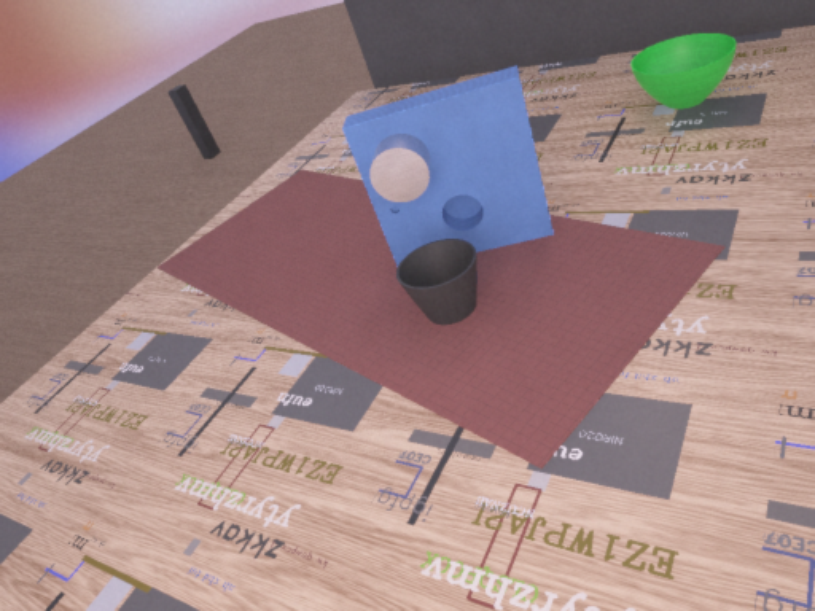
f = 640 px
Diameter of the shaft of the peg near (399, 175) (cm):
4.7
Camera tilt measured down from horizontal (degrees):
35
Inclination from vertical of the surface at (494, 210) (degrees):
0
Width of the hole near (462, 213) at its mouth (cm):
3.5
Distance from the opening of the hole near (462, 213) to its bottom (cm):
2.1
